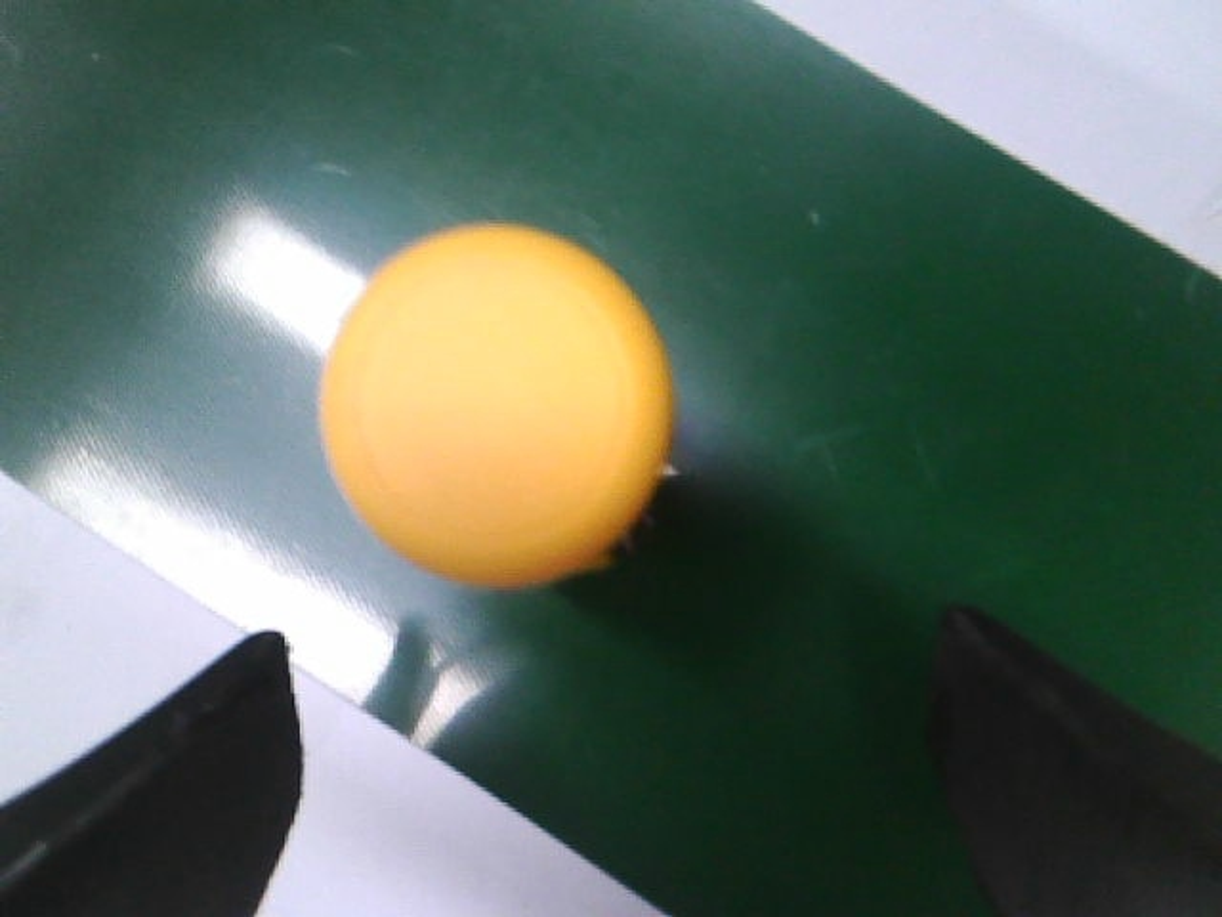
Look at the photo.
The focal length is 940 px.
Q: If I'm looking through this camera, how far away is the yellow button? [millimeters]
A: 83
Q: What would you say the width of the yellow button is? [millimeters]
A: 32
